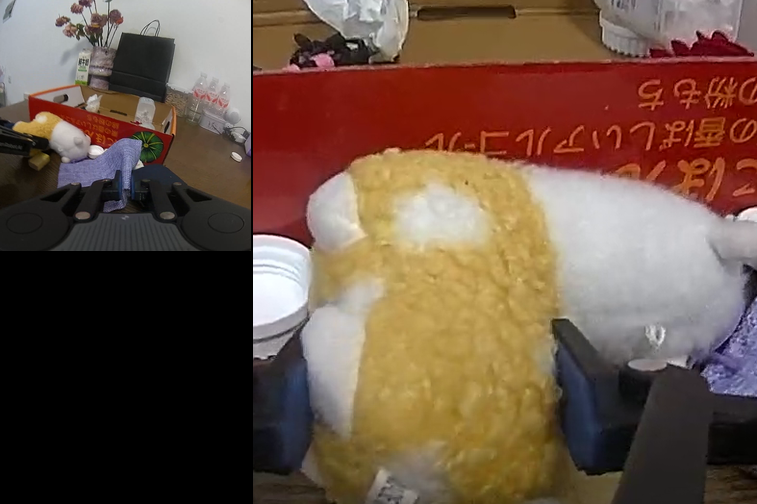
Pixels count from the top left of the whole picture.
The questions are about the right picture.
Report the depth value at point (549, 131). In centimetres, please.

It's about 21.2 cm away.

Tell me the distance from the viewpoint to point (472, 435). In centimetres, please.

The depth is 12.4 cm.

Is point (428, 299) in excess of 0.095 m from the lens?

yes

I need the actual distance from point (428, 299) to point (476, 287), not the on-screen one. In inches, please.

Somewhere around 0.4 in.

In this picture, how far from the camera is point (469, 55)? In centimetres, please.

About 37.1 cm.

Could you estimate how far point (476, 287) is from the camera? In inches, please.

The camera is 5.7 in from point (476, 287).

